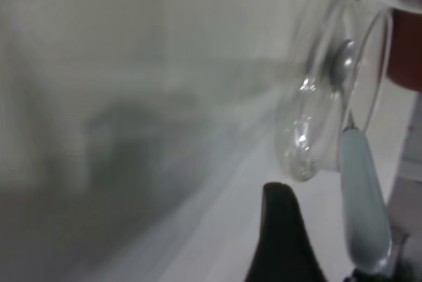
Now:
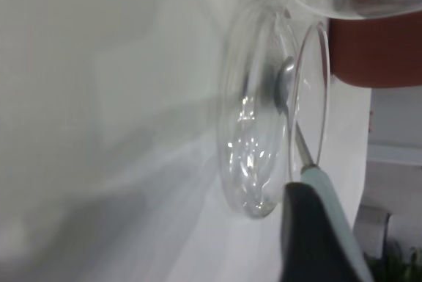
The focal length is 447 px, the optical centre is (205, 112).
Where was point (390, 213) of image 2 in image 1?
[407, 234]
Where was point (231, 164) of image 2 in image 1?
[286, 127]
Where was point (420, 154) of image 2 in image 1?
out of view
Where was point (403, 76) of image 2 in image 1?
out of view
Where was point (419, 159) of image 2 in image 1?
out of view
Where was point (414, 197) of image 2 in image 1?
out of view
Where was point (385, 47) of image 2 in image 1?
out of view
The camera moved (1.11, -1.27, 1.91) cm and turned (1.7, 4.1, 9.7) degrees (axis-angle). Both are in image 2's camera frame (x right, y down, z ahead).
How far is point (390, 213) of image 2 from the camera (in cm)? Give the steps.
Match in image 1: (407, 234)
Lens distortion: small
With the camera's turn undone = (407, 234) rotated by (-1.7, -4.1, -9.7) degrees = (389, 212)
Shift in x = 389 - 390 = -1 px, too small to triangulate
Depth ~ 562.5 cm
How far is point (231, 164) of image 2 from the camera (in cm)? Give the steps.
Match in image 1: (286, 127)
Lens distortion: small
With the camera's turn undone = (286, 127) rotated by (-1.7, -4.1, -9.7) degrees = (256, 129)
Shift in y = 129 - 164 = -35 px
Pixels from centre = 129 - 112 = 17 px
Depth = (focal length * move down - pixels from centre * move ahead) / shift = (447 * (-1.27) - 17 * 1.91) / (-35) = (-567.69 - 32.47) / (-35) = -600.16 / (-35) = 17.1 cm
